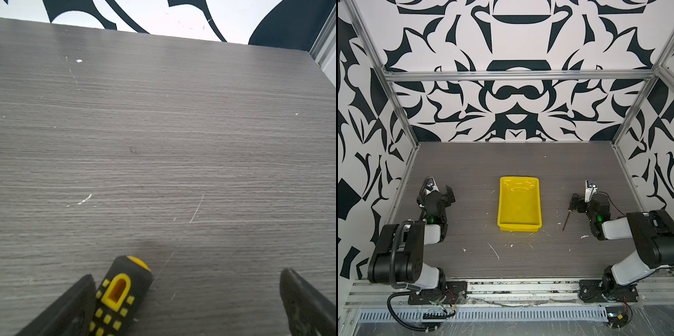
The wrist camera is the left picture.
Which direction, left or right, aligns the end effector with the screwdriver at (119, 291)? left
